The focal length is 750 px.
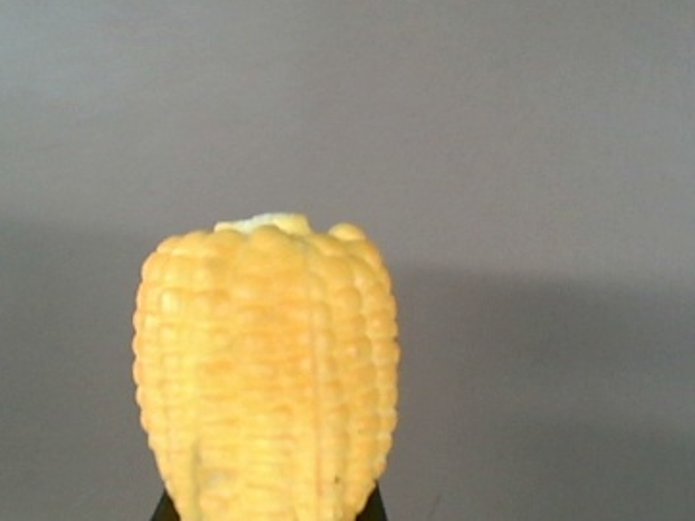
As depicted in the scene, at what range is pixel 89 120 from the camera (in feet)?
0.954

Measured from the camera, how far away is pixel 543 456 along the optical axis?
0.990ft

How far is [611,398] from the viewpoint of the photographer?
297 mm

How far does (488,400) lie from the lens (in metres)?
0.300

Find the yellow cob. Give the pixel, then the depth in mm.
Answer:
(268, 370), 128 mm

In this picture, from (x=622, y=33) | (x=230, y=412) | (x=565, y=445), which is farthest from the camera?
(x=565, y=445)

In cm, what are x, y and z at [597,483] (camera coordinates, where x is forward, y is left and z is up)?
(30.2, -10.0, -8.9)

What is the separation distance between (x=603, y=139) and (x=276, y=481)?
20.8 centimetres

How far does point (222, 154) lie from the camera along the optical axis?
0.290m

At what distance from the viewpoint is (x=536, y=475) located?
30.3 cm

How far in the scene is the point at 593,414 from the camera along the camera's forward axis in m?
0.298

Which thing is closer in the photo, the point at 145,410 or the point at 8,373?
the point at 145,410

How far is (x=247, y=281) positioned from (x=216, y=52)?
179 millimetres

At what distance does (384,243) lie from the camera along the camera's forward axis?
0.959 ft

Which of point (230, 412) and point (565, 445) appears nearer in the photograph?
point (230, 412)

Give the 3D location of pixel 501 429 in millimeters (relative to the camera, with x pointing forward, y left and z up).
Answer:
(301, -61, -68)

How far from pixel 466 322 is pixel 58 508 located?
189 millimetres
